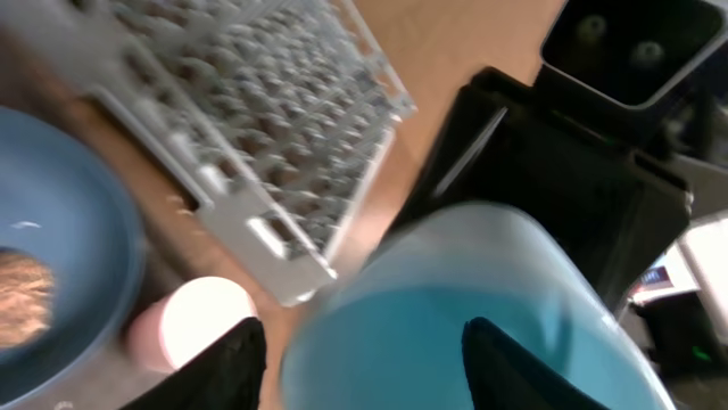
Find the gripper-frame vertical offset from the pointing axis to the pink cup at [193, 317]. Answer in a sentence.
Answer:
In gripper coordinates, the vertical correction needed to align with the pink cup at [193, 317] is 12.7 centimetres down.
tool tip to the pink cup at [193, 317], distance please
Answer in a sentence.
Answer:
The distance from the fingertips to the pink cup at [193, 317] is 23.2 centimetres.
